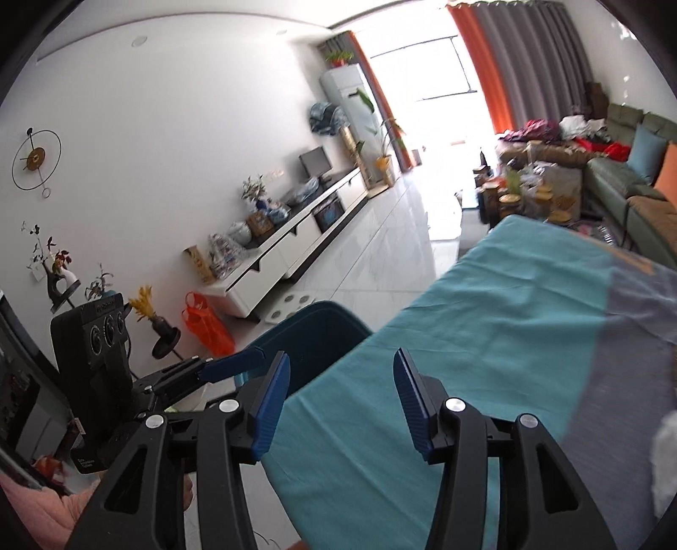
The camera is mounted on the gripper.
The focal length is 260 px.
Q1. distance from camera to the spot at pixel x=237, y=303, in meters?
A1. 1.56

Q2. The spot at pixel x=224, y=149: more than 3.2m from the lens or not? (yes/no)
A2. no

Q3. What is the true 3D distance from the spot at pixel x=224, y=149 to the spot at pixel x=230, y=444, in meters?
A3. 2.24

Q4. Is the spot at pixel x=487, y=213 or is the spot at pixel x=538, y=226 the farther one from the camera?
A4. spot at pixel x=487, y=213

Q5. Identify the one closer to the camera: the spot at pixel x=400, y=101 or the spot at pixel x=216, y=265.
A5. spot at pixel x=216, y=265

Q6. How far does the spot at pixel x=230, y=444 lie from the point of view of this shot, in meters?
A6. 0.06

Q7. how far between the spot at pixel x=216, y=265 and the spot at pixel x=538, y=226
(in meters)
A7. 1.75

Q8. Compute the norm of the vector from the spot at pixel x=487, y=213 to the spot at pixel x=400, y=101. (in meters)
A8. 3.32

